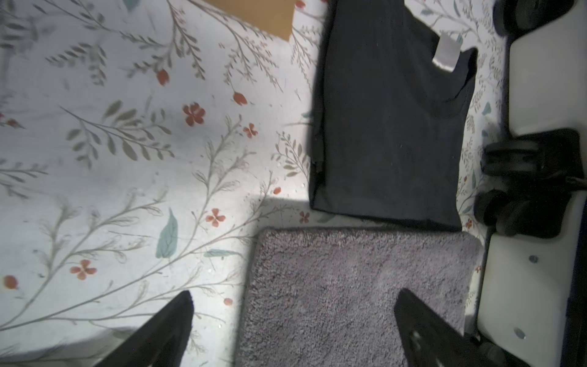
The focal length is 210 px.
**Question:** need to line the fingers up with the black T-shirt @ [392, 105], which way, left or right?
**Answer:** right

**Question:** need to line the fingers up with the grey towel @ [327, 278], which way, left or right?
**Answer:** right

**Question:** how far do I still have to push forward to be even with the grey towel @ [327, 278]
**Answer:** roughly 0.070 metres

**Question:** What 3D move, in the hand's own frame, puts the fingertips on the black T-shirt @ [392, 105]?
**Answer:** right by 0.109 metres, up by 0.060 metres and forward by 0.171 metres

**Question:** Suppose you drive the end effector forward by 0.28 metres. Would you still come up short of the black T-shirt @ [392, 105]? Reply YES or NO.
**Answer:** NO

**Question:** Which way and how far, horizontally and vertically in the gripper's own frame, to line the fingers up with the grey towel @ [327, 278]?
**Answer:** right by 0.032 metres and down by 0.068 metres

